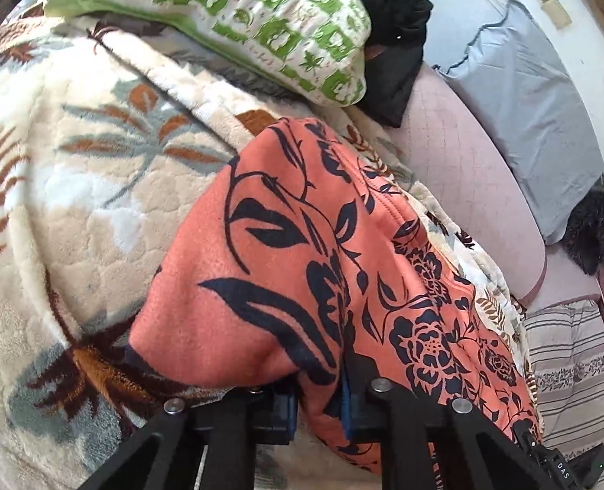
Point 316,263 has a depth from the camera of 0.11 m.
Measured from the camera, point 283,63 is 0.24 m away.
The distance of point 104,369 from point 283,63 is about 0.31 m.
For point 230,119 versus point 392,114, closer to the camera is point 230,119.
How much farther point 192,397 is than point 104,369 from the camera: 0.02 m.
